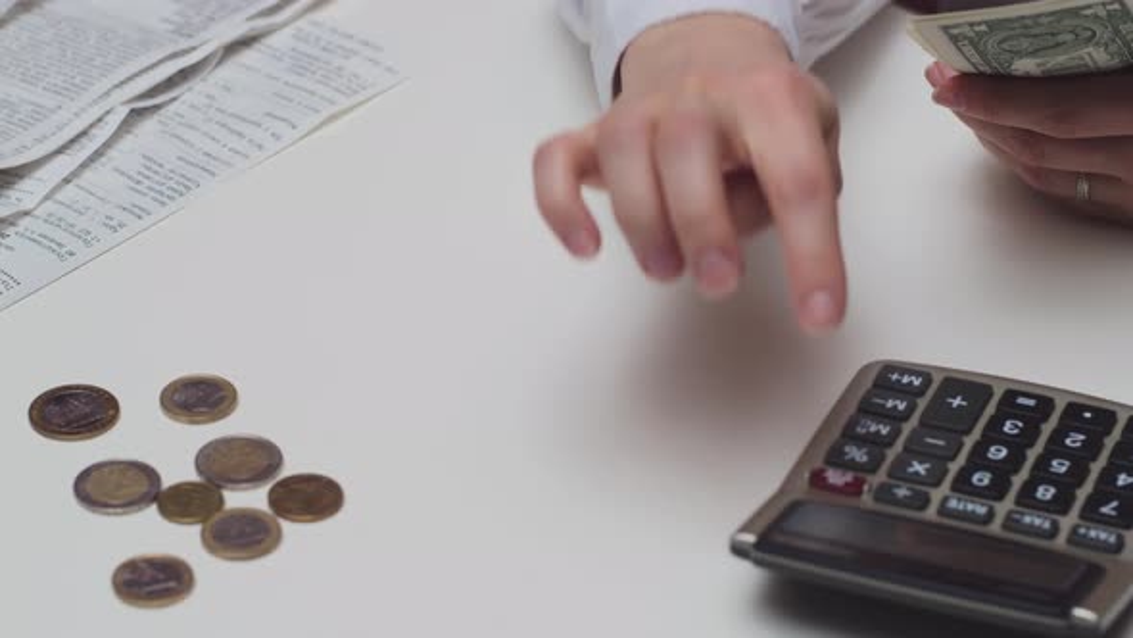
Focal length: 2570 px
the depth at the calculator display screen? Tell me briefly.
65.4 cm from the camera.
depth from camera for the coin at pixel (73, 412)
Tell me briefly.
Roughly 74.3 cm from the viewpoint.
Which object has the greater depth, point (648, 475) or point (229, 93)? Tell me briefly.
Point (229, 93) is the farther one.
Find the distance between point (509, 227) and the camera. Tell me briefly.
84.8 cm, roughly.
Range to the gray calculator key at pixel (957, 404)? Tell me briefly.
Around 71.8 cm.
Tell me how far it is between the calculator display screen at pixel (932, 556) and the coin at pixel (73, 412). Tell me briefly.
Around 25.4 cm.
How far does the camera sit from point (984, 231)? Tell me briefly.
The camera is 84.1 cm from point (984, 231).
